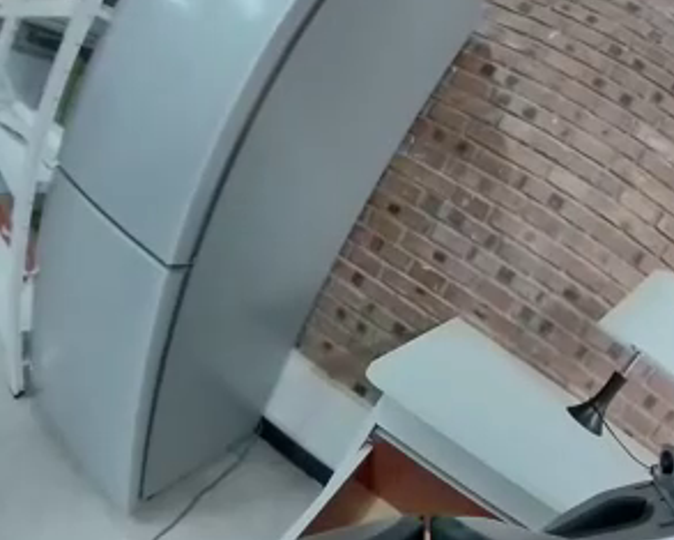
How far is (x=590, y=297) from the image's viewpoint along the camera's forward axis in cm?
73.4

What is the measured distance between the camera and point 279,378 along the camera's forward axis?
3.637 feet

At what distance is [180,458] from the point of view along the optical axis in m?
0.81

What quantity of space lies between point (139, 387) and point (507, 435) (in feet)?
2.03

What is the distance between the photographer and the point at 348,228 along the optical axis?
96.0 cm

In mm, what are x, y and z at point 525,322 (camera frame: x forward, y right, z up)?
(810, 488, -126)

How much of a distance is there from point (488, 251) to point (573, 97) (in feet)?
1.58

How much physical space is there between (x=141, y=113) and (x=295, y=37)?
272 mm

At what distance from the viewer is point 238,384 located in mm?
897

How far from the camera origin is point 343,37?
1.815 feet

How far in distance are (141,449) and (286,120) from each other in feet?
2.29

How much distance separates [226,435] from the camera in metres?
0.98

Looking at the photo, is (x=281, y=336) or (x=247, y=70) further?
(x=281, y=336)

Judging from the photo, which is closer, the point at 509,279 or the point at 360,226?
the point at 509,279

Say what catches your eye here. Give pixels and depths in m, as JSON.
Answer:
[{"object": "drawer", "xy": [376, 481], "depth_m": 0.480}]

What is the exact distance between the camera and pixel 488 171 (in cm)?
86.7

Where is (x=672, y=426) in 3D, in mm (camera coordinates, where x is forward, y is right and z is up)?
(593, 893, -387)
